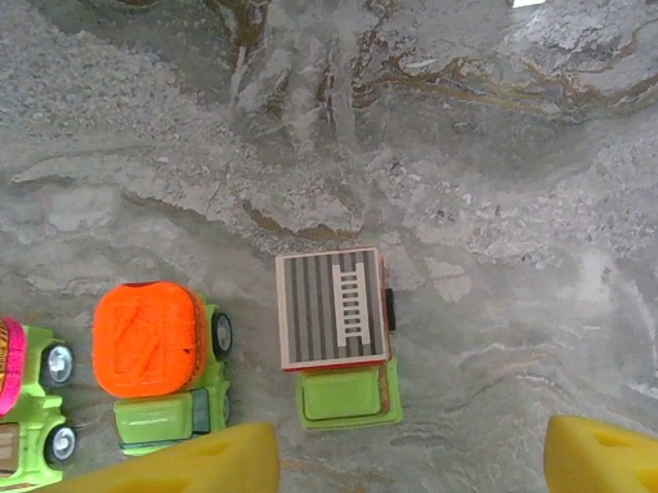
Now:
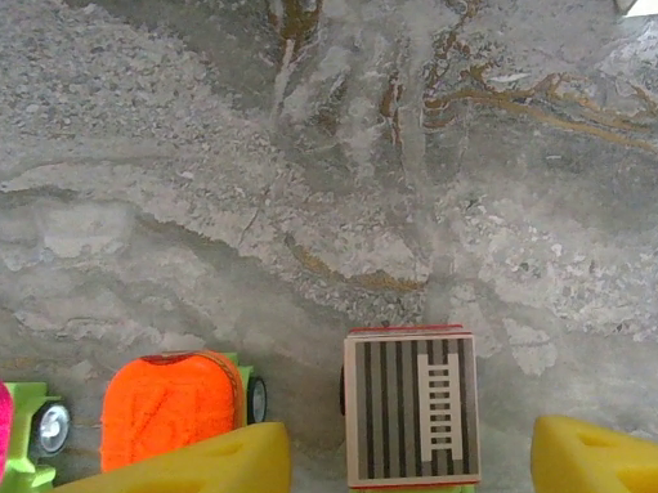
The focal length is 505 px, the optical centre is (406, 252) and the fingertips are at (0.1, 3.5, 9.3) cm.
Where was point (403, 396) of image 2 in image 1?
[321, 297]
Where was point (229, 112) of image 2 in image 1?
[195, 107]
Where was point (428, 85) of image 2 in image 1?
[355, 74]
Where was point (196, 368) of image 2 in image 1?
[163, 289]
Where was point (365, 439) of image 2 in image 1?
[293, 332]
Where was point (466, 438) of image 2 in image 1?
[372, 327]
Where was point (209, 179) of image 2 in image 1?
[180, 161]
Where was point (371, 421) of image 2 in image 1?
[297, 318]
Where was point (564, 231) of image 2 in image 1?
[472, 183]
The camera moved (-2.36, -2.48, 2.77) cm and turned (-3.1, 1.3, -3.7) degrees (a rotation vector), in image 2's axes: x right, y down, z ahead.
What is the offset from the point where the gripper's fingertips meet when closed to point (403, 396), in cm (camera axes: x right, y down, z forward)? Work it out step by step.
Same point in image 1: (321, 297)
Lens distortion: small
Corrected for the turn = (321, 297) rotated by (3.1, -1.3, 3.7) degrees = (308, 264)
Parallax in y = 264 - 396 = -132 px
Pixels from centre = 264 - 252 = 12 px
Depth = (focal length × move down - pixels from centre × move ahead) / parallax = (505 × (-2.48) - 12 × 2.77) / (-132) = (-1252.4 - 33.24) / (-132) = -1285.64 / (-132) = 9.7 cm
Right of the camera = (x - centre x) × depth / focal length = (403 - 406) × 9.7 / 505 = -0.1 cm
Down from the camera = (y - centre y) × depth / focal length = (396 - 252) × 9.7 / 505 = 2.8 cm
Offset = (right, down, depth) - fingertips = (-0.1, 2.8, 9.7) - (0.1, 3.5, 9.3) = (-0.2, -0.7, 0.4) cm
Between the fingers? maybe
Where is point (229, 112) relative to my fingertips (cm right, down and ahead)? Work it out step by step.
Same point in image 1: (195, 107)
Lens distortion: small
Corrected for the turn = (195, 107) rotated by (3.1, -1.3, 3.7) degrees = (188, 61)
Parallax in y = 61 - 112 = -51 px
Pixels from centre = 61 - 252 = -191 px
Depth = (focal length × move down - pixels from centre × move ahead) / parallax = (505 × (-2.48) - (-191) × 2.77) / (-51) = (-1252.4 - (-529.07)) / (-51) = -723.33 / (-51) = 14.2 cm
Right of the camera = (x - centre x) × depth / focal length = (229 - 406) × 14.2 / 505 = -5.0 cm
Down from the camera = (y - centre y) × depth / focal length = (112 - 252) × 14.2 / 505 = -3.9 cm
Offset = (right, down, depth) - fingertips = (-5.0, -3.9, 14.2) - (0.1, 3.5, 9.3) = (-5.1, -7.4, 4.9) cm
Between the fingers? no
